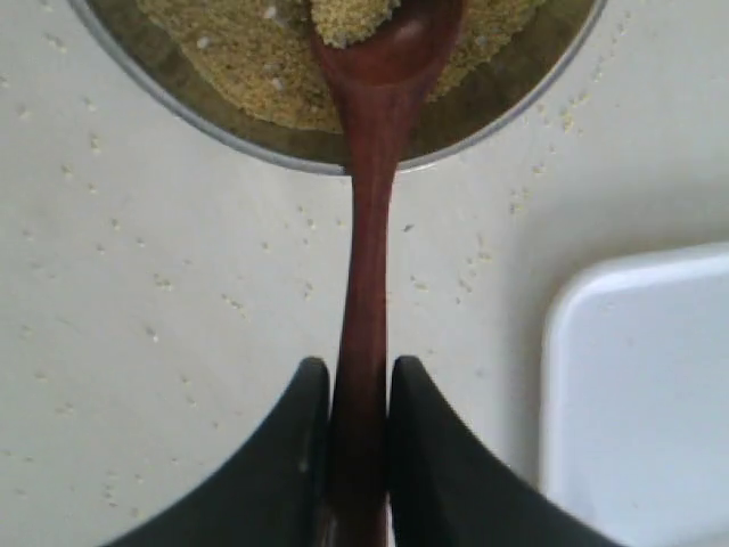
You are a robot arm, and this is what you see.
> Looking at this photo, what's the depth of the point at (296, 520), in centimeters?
6.4 cm.
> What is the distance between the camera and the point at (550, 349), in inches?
9.7 in.
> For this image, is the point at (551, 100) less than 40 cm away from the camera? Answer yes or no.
Yes.
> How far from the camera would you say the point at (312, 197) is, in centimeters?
20.7 cm.
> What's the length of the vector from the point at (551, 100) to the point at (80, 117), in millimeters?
170 mm.
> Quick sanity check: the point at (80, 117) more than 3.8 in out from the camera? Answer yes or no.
Yes.
